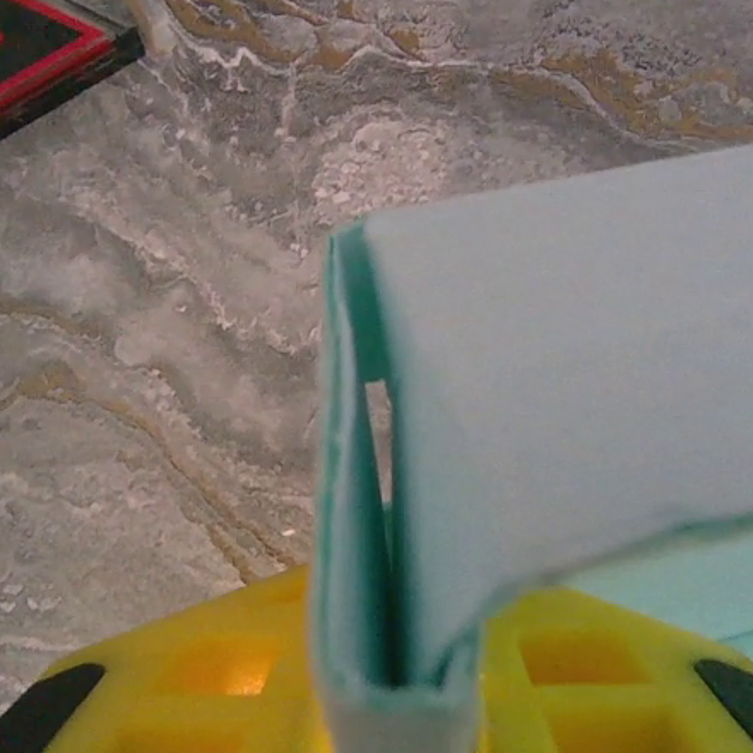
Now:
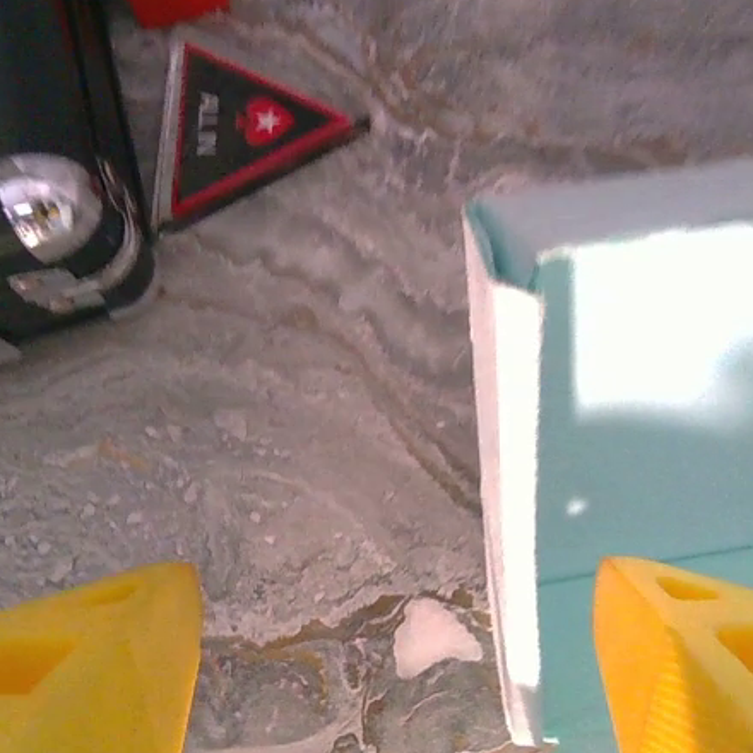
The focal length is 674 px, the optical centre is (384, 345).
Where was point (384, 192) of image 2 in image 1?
[176, 157]
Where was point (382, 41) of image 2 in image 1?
out of view
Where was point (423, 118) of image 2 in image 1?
[234, 28]
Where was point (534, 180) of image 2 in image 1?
[415, 129]
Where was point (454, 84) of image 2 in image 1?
out of view
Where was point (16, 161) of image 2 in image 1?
out of view
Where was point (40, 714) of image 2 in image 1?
on the gripper
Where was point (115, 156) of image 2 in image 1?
out of view
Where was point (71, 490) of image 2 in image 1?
out of view
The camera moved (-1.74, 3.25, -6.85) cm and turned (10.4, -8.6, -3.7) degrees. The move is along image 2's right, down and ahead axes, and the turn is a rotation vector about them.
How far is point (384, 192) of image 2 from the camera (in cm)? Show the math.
Same point in image 1: (176, 157)
Lens distortion: small
With the camera's turn undone = (176, 157) rotated by (-10.4, 8.6, 3.7) degrees = (296, 279)
Disparity in x = 296 − 384 = -88 px
Pixels from centre = 296 − 384 = -88 px
Depth = (focal length × move right − pixels from centre × move ahead) ÷ disparity = (674 × (-1.74) − (-88) × (-6.85)) ÷ (-88) = (-1172.76 − 602.8) ÷ (-88) = -1775.56 ÷ (-88) = 20.2 cm
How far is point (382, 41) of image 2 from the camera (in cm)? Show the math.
Same point in image 1: out of view, so can't triangulate
Depth by eye ≈ 21.5 cm
